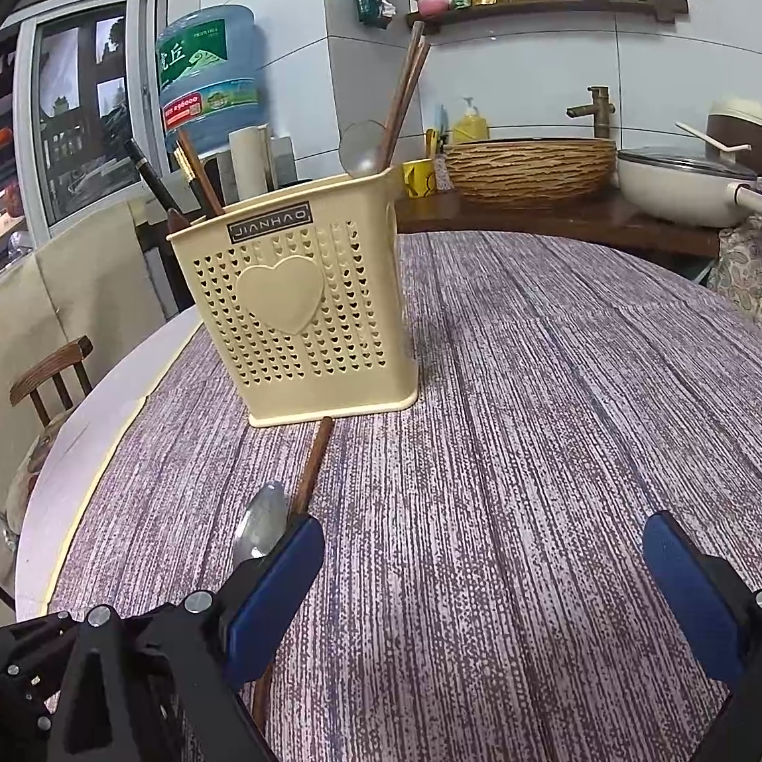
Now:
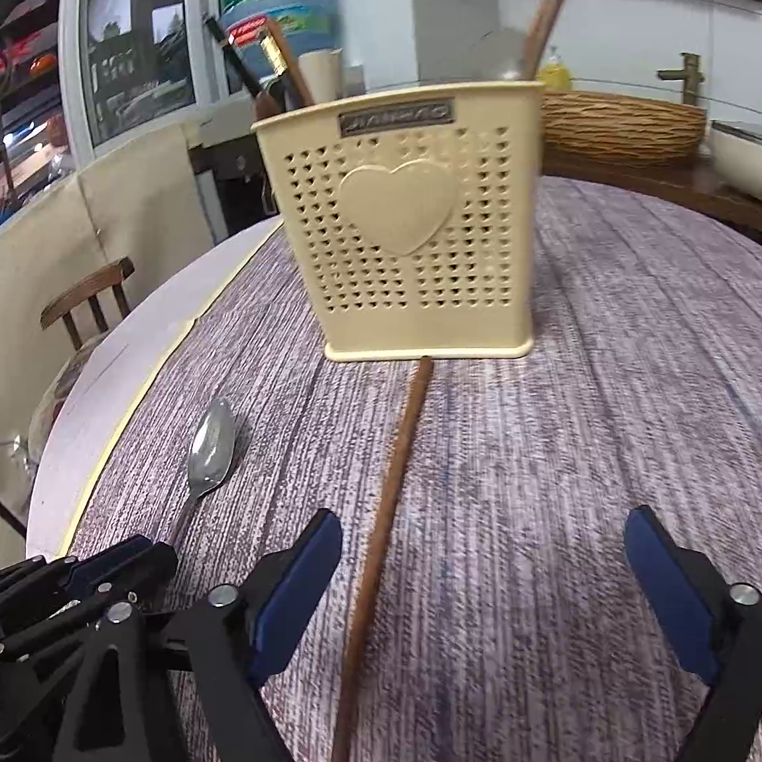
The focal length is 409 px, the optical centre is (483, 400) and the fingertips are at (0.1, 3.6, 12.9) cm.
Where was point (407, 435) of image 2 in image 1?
[307, 484]
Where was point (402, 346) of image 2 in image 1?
[307, 409]
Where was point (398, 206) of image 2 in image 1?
[283, 295]
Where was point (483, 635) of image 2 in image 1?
[361, 637]
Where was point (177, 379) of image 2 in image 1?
[133, 449]
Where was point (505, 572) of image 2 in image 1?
[379, 587]
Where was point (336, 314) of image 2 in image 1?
[251, 387]
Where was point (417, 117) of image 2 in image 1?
[285, 220]
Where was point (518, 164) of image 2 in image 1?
[368, 248]
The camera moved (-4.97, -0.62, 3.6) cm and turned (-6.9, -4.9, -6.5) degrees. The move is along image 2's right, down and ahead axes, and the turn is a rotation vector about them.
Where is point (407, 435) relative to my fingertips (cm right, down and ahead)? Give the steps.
In image 1: (307, 484)
Lens distortion: too large to triangulate
Estimated depth ≈ 19.9 cm
Right of the camera = (x − centre x) × depth / focal length = (407 − 483) × 19.9 / 409 = -3.7 cm
Down from the camera = (y − centre y) × depth / focal length = (435 − 400) × 19.9 / 409 = 1.7 cm
From the fingertips = (right, down, depth) − fingertips = (-3.7, 1.7, 19.9) − (0.1, 3.6, 12.9) = (-3.8, -1.9, 7.0) cm
Would the fingertips close on that exact spot? no
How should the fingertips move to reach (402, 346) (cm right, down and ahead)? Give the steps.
In image 1: (307, 409)
Lens distortion: too large to triangulate
Estimated depth ≈ 24.3 cm
Right of the camera = (x − centre x) × depth / focal length = (402 − 483) × 24.3 / 409 = -4.8 cm
Down from the camera = (y − centre y) × depth / focal length = (346 − 400) × 24.3 / 409 = -3.2 cm
From the fingertips = (right, down, depth) − fingertips = (-4.8, -3.2, 24.3) − (0.1, 3.6, 12.9) = (-4.9, -6.8, 11.4) cm
Would the fingertips close on that exact spot? no
